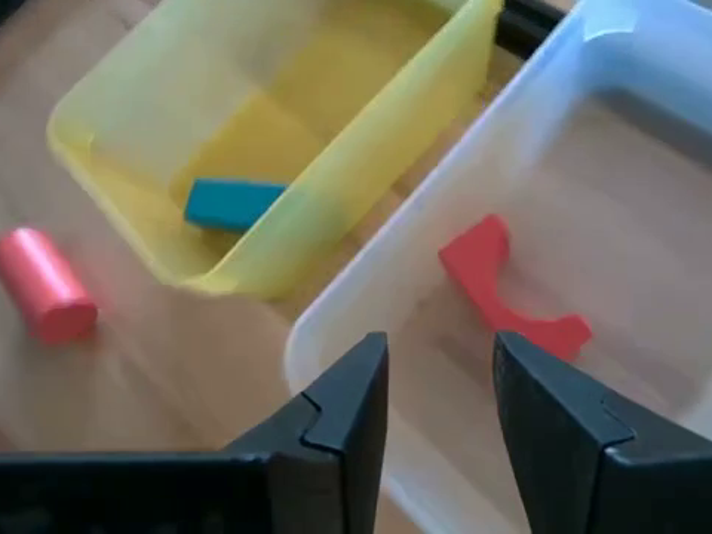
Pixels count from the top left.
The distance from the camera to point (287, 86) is 29 centimetres.
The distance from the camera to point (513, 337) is 10 centimetres.
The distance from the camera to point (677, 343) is 18 centimetres.
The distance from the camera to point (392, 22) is 28 centimetres.
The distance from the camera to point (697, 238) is 19 centimetres.
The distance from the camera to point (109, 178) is 24 centimetres.
